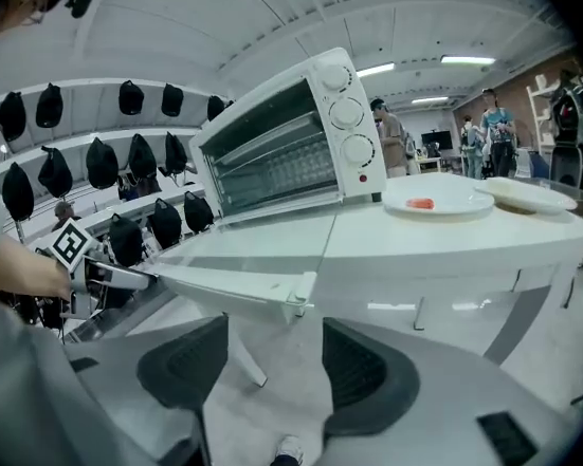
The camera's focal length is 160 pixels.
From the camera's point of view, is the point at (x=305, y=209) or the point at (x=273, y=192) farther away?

the point at (x=273, y=192)

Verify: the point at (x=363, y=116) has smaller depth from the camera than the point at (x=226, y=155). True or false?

true

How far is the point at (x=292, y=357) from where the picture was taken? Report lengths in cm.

69.0 centimetres

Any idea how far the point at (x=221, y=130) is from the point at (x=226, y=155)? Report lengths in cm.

6.4 centimetres

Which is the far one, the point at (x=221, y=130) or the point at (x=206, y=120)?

the point at (x=206, y=120)

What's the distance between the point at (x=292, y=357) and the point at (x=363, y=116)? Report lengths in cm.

94.8 centimetres

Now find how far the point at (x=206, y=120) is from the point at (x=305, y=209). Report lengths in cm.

195.6 centimetres

